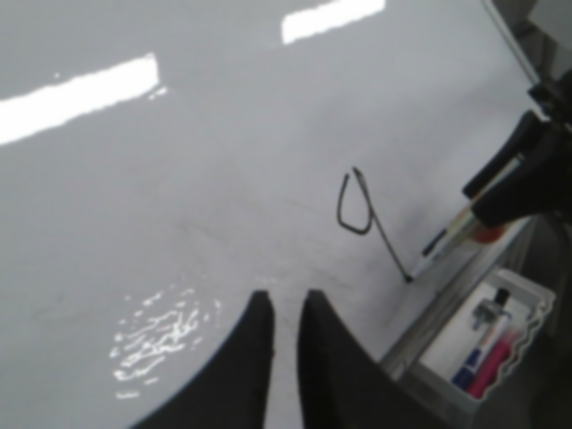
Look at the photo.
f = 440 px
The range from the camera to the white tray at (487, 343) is 52.6 centimetres.
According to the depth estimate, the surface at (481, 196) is 31.8 centimetres from the camera.
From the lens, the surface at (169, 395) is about 24.6 centimetres away.
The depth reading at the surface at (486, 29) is 57.2 centimetres.
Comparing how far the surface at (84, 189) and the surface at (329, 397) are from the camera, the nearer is the surface at (329, 397).
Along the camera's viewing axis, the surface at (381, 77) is 42.8 centimetres out.
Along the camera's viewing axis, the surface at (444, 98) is 47.6 centimetres out.
